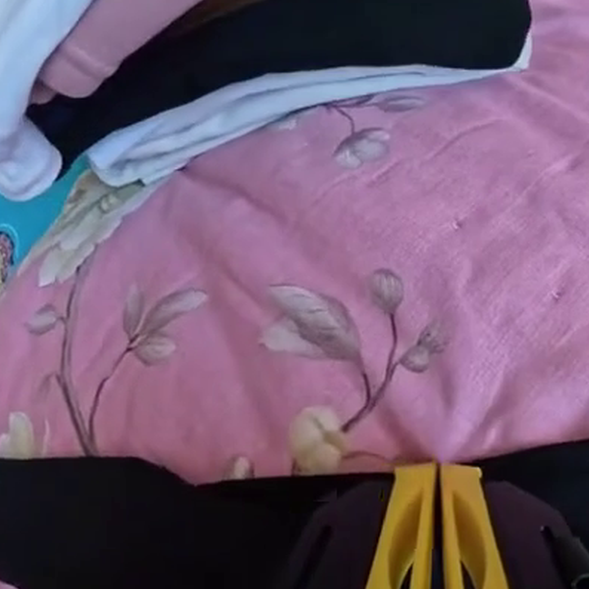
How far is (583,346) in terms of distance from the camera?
13.7 centimetres

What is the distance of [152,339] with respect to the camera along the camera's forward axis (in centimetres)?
22.0

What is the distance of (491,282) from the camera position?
16.2cm

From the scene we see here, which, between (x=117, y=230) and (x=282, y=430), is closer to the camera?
(x=282, y=430)

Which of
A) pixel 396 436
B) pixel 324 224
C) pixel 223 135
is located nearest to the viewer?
pixel 396 436

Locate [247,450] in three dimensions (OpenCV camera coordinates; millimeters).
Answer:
(-22, 62, 167)

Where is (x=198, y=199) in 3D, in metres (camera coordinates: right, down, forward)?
(-0.058, -0.058, 0.261)

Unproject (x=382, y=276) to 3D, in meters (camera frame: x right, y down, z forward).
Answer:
(0.037, -0.008, 0.182)

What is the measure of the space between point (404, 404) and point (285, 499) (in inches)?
2.33

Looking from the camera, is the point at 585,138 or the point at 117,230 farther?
the point at 117,230

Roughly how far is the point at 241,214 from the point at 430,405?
0.15 meters

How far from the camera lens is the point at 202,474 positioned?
17.1cm

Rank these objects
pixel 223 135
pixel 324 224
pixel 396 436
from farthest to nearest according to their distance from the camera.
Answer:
pixel 223 135 → pixel 324 224 → pixel 396 436

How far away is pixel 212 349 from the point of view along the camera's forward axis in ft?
0.65

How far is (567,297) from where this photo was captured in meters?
0.15

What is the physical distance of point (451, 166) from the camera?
0.654 ft

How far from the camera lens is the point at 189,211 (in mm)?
258

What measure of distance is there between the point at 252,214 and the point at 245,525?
154 mm

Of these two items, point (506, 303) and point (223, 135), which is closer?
point (506, 303)

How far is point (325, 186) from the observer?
0.22 m

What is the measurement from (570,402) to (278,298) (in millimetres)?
133

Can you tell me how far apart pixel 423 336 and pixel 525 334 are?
4.1cm

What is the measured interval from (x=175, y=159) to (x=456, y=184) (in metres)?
0.18
